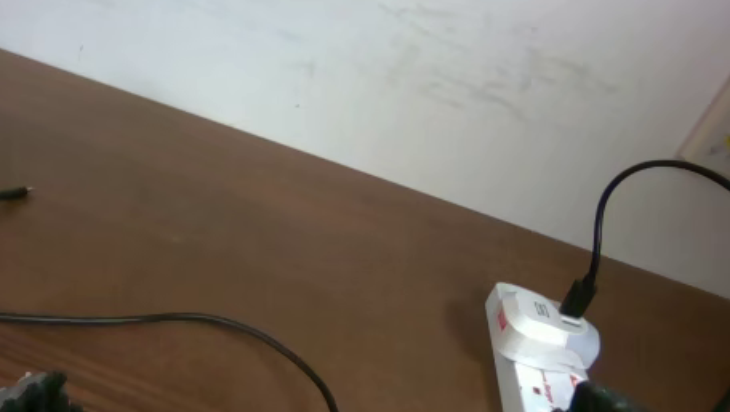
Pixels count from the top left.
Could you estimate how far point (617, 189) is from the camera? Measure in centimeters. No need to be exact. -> 63 cm
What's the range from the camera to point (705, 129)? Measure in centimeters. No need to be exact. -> 58 cm
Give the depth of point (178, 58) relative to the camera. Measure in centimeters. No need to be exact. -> 59 cm
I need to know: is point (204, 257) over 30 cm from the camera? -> yes
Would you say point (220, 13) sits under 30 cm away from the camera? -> no
